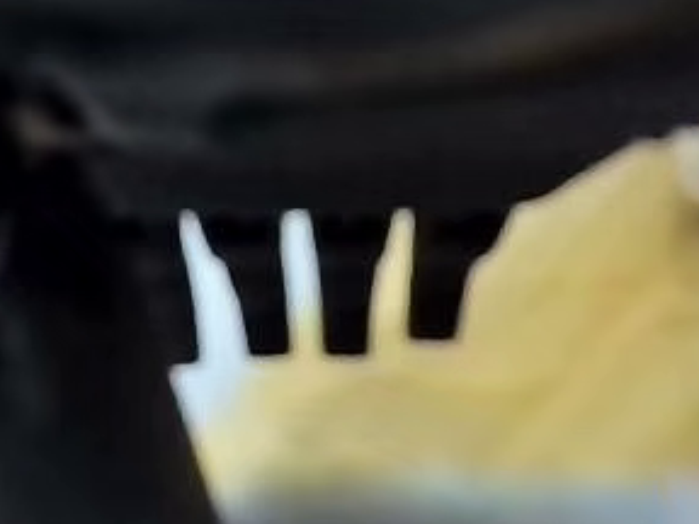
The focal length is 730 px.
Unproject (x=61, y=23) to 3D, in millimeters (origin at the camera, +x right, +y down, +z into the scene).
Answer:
(-19, -15, 49)

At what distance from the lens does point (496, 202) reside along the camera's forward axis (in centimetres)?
7.3

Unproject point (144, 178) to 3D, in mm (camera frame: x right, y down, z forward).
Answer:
(-18, -7, 65)

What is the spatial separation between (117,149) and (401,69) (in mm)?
24

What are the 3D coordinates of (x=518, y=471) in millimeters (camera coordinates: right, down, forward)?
(45, 57, 193)

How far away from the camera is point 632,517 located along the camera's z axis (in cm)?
11.3

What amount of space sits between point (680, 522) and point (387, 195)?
0.081 metres

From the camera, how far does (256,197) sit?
7.0 centimetres

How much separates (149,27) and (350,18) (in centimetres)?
1.3

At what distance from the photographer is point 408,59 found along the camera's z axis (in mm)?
53

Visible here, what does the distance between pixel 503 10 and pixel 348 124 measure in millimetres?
15

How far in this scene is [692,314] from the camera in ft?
0.606

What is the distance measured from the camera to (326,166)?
6.5 cm

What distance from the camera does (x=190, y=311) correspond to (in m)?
0.108

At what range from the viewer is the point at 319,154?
2.49 inches

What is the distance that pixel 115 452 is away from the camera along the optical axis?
0.059 meters

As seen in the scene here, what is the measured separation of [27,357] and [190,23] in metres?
0.026
